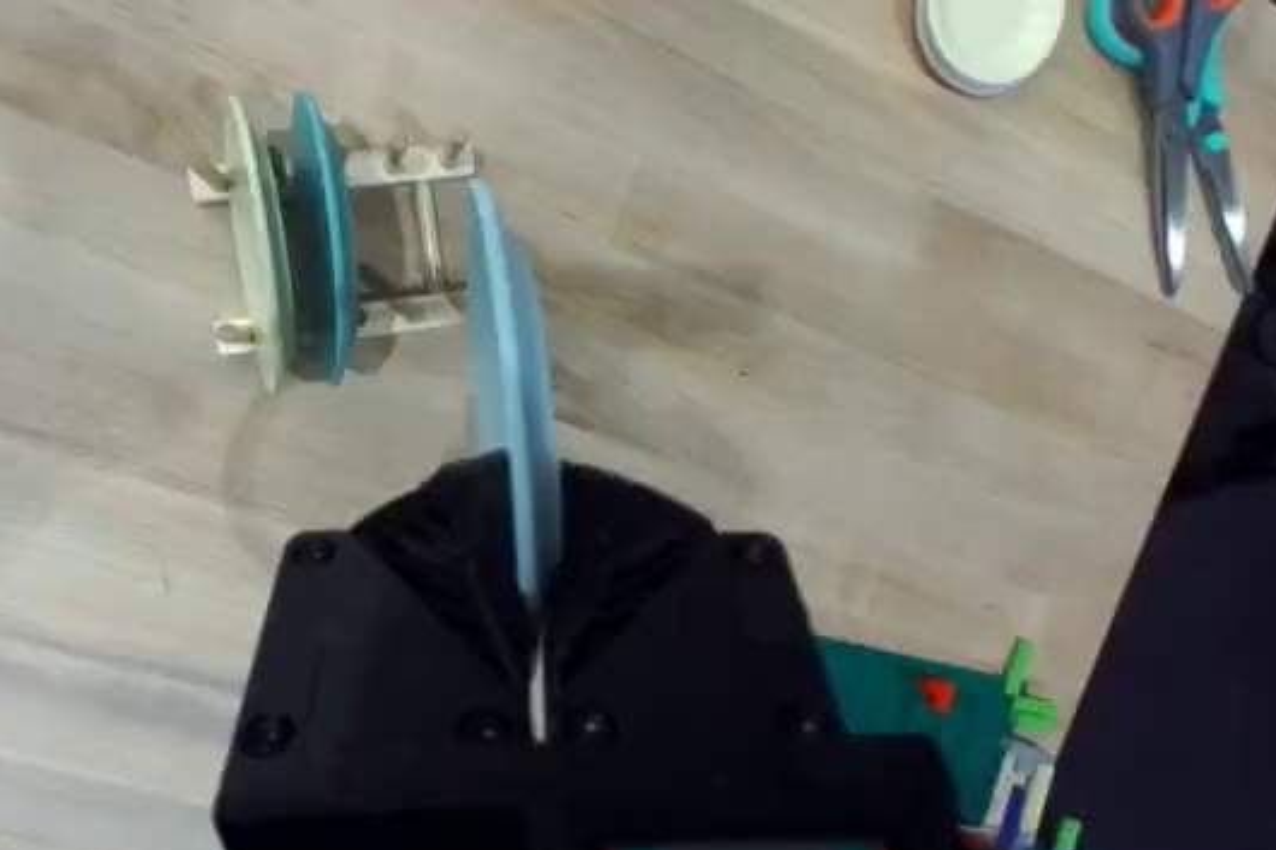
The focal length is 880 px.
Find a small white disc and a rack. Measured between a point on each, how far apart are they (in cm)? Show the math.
Small white disc: pixel (993, 37), depth ≈ 45.0 cm
Rack: pixel (379, 237), depth ≈ 41.7 cm
Offset in the image plane ≈ 32.7 cm
Depth offset = 45.0 - 41.7 = 3.3 cm
Straight-line distance = sqrt(offset in the image plane^2 + depth offset^2) = sqrt(32.7^2 + 3.3^2) = 32.9 cm
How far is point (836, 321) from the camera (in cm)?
46.9
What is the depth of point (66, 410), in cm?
39.8
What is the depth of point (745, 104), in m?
0.445
